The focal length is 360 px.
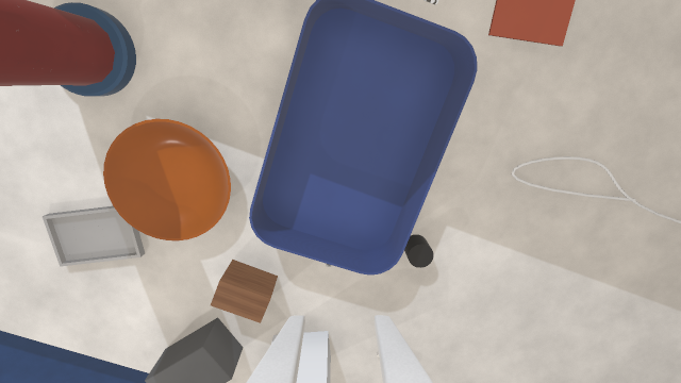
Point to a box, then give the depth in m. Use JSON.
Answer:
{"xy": [314, 359], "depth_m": 0.431}

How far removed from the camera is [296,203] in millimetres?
431

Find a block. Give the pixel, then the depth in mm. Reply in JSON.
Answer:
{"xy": [245, 290], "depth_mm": 404}

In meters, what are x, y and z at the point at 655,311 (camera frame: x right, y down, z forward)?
(0.419, 0.159, 0.481)

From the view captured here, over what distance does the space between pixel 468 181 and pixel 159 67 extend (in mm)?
370

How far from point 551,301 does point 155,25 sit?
1.889 ft

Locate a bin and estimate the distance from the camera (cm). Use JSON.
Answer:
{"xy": [360, 133], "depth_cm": 41.0}

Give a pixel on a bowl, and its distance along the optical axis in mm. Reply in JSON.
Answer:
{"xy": [167, 180], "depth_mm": 420}

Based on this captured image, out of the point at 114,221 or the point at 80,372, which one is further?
the point at 80,372

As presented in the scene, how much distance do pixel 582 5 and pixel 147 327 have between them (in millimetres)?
637

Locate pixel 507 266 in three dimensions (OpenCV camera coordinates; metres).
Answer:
(0.211, 0.095, 0.461)

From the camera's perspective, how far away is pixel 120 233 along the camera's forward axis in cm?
43.7

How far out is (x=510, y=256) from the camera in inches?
17.99

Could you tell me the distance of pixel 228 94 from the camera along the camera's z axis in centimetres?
40.0

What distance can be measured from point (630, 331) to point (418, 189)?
373 millimetres

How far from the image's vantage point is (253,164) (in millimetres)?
421

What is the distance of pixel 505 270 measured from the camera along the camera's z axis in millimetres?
462

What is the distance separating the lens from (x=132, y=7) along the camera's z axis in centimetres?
37.5

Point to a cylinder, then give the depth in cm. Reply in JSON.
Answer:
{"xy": [418, 251], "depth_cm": 42.0}

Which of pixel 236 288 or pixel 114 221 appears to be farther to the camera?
pixel 114 221

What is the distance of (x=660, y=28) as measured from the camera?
0.39 metres

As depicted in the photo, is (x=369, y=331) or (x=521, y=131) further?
(x=369, y=331)

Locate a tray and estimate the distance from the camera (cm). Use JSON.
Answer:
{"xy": [92, 236], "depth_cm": 43.8}
